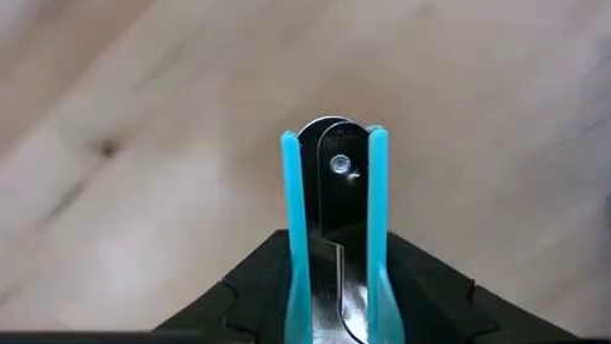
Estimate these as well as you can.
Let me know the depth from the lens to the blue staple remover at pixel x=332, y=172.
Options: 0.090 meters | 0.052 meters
0.090 meters
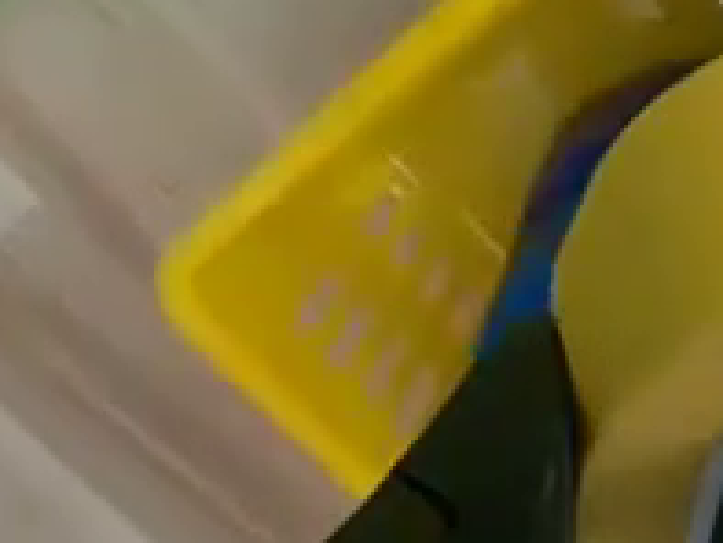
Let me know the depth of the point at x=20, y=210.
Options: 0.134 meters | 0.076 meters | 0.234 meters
0.234 meters
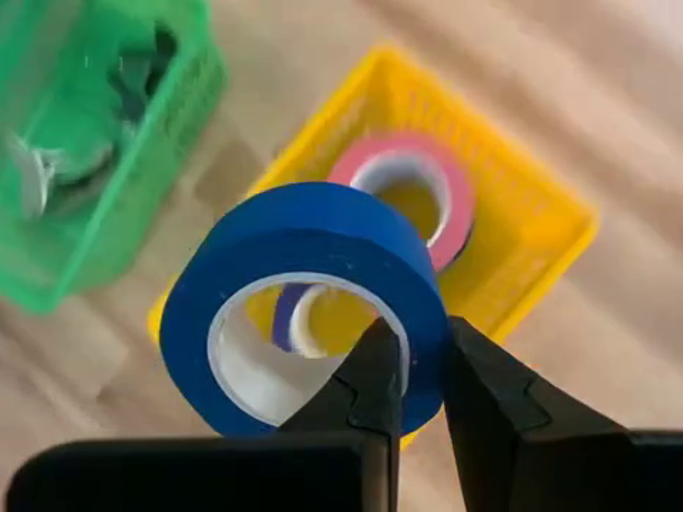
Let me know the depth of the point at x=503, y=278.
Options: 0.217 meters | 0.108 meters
0.217 meters
